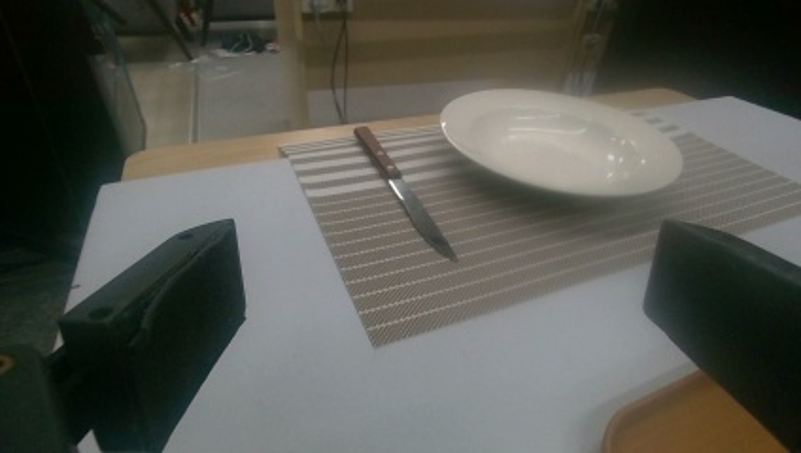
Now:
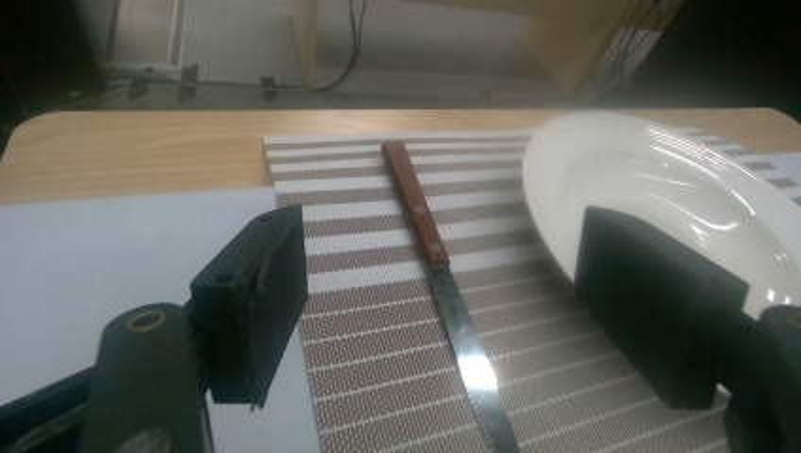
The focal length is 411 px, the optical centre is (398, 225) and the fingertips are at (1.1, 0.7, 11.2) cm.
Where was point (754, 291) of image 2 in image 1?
[599, 158]
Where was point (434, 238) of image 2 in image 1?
[389, 163]
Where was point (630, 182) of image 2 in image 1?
[515, 122]
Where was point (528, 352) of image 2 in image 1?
[456, 209]
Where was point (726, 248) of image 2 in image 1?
[576, 140]
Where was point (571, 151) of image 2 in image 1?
[473, 110]
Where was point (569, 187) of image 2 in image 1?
[475, 130]
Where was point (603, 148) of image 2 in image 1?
[495, 107]
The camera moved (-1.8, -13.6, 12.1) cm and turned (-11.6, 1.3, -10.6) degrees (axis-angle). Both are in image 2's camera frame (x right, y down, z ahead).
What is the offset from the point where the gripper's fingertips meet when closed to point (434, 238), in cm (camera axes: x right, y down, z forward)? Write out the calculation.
In image 1: (389, 163)
Lens distortion: small
Without the rotation = (389, 163) rotated by (11.6, -1.3, 10.6) degrees = (399, 73)
Shift in y = 73 - 238 = -165 px
Pixels from centre = 73 - 225 = -152 px
Depth = (focal length * move down - pixels from centre * move ahead) / shift = (411 * (-13.6) - (-152) * 12.1) / (-165) = (-5589.6 - (-1839.2)) / (-165) = -3750.4 / (-165) = 22.7 cm
Right of the camera = (x - centre x) * depth / focal length = (434 - 398) * 22.7 / 411 = 2.0 cm
Down from the camera = (y - centre y) * depth / focal length = (238 - 225) * 22.7 / 411 = 0.7 cm
Offset = (right, down, depth) - fingertips = (2.0, 0.7, 22.7) - (1.1, 0.7, 11.2) = (0.9, 0.0, 11.5) cm
If I closed now, would that point be between the fingertips? no
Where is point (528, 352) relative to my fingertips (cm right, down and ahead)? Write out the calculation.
In image 1: (456, 209)
Lens distortion: small
Without the rotation = (456, 209) rotated by (11.6, -1.3, 10.6) degrees = (458, 135)
Shift in y = 135 - 352 = -217 px
Pixels from centre = 135 - 225 = -90 px
Depth = (focal length * move down - pixels from centre * move ahead) / shift = (411 * (-13.6) - (-90) * 12.1) / (-217) = (-5589.6 - (-1089)) / (-217) = -4500.6 / (-217) = 20.7 cm
Right of the camera = (x - centre x) * depth / focal length = (528 - 398) * 20.7 / 411 = 6.5 cm
Down from the camera = (y - centre y) * depth / focal length = (352 - 225) * 20.7 / 411 = 6.4 cm
Offset = (right, down, depth) - fingertips = (6.5, 6.4, 20.7) - (1.1, 0.7, 11.2) = (5.4, 5.7, 9.5) cm
If I closed now, would that point be between the fingertips? no
